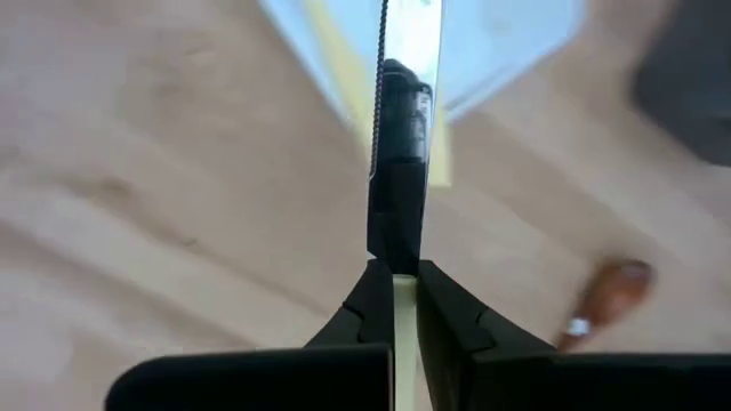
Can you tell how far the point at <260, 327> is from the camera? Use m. 0.262 m
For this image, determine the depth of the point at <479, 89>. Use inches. 10.4 in
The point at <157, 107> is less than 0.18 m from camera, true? no
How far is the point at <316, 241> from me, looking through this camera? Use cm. 26.0 cm
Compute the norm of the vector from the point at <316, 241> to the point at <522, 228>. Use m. 0.159 m
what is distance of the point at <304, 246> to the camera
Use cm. 25.9 cm
